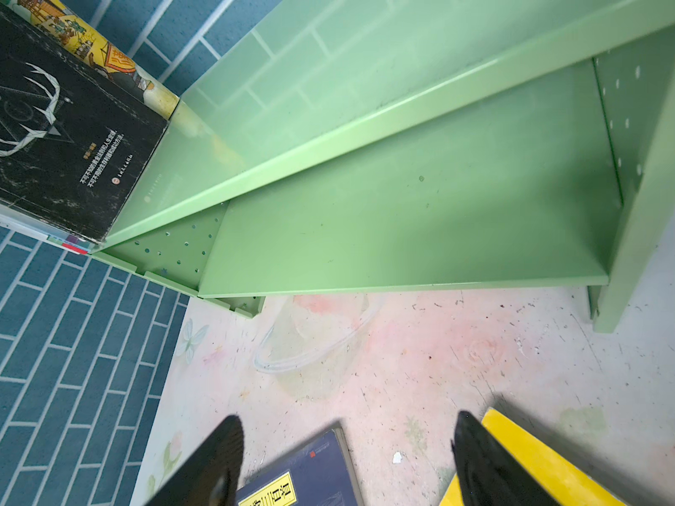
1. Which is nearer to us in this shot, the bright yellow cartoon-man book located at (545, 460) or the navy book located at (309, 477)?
the bright yellow cartoon-man book
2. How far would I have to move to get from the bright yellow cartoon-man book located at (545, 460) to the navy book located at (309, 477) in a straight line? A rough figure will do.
That's roughly 25 cm.
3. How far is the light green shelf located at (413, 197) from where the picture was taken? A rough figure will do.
About 27 cm from the camera.
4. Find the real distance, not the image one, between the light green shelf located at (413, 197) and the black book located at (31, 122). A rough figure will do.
Best guess: 35 cm.
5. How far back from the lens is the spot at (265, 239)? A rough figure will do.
40 cm, roughly.
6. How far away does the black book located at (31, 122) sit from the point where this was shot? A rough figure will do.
Maybe 27 cm.
